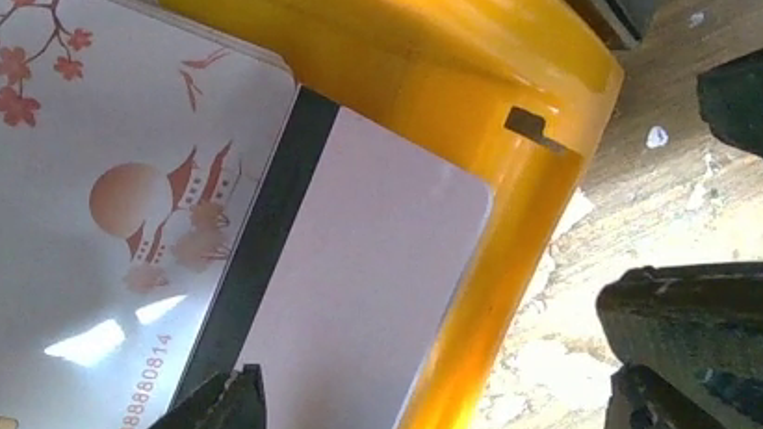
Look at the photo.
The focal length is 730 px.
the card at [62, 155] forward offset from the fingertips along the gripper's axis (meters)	0.029
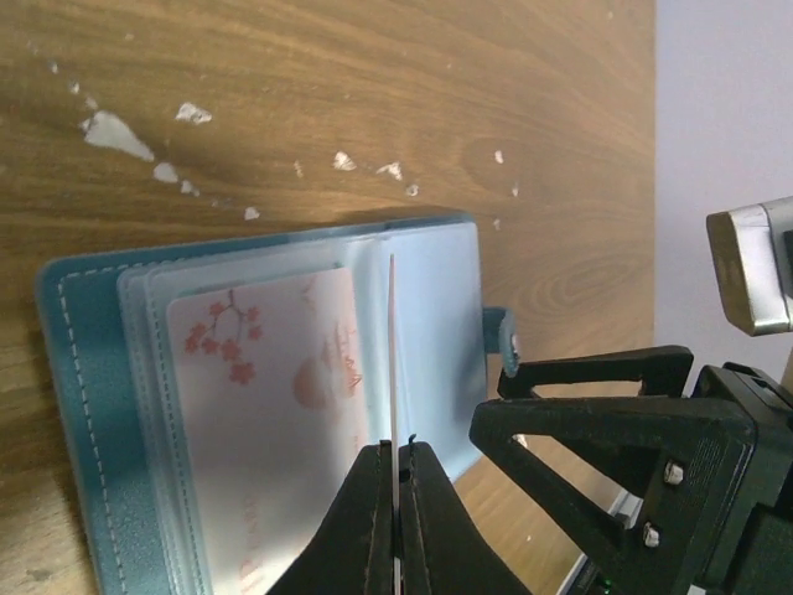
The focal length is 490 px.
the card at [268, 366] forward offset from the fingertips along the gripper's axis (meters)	0.027
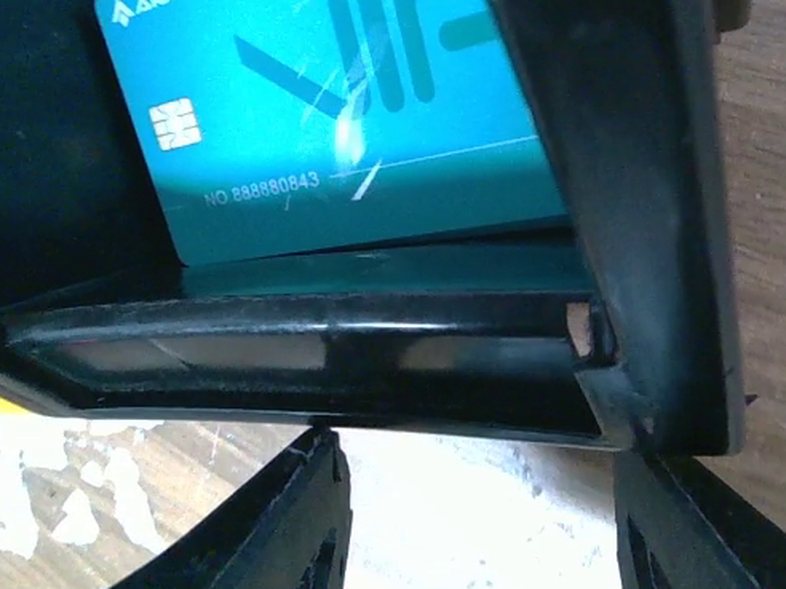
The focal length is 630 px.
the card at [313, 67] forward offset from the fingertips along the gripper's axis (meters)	0.033
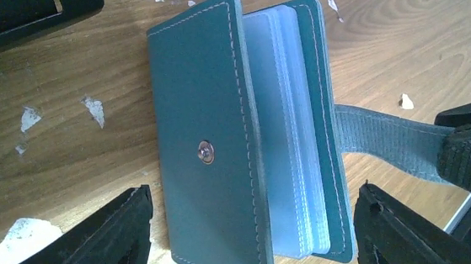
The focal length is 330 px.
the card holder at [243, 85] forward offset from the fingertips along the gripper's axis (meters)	0.021
